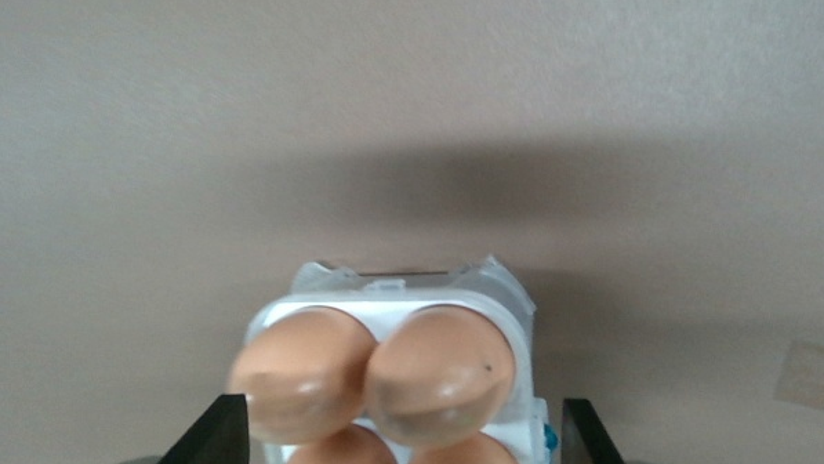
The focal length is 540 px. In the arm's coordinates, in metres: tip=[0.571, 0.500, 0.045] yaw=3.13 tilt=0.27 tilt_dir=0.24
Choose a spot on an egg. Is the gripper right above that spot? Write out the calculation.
Egg: pixel (298, 372)
Where the gripper would land: (409, 409)
Error right in the image ≈ -0.031 m
Error up in the image ≈ 0.015 m
Image right, in the arm's axes = (cos(yaw), sin(yaw)) = (cos(3.13), sin(3.13)) = (-1.000, 0.012)
Image up, in the arm's axes = (-sin(yaw), cos(yaw)) = (-0.012, -1.000)
Move = error right × image right + error up × image up = -0.031 × (-1.000, 0.012) + 0.015 × (-0.012, -1.000) = (0.031, -0.015) m
Target = tip + move = (0.571, 0.500) + (0.031, -0.015) = (0.602, 0.485) m
Distance to move = √(0.031² + (-0.015)²) = 0.034 m
Lined up (within 0.02 m)? 0.034 ≥ 0.02, so no
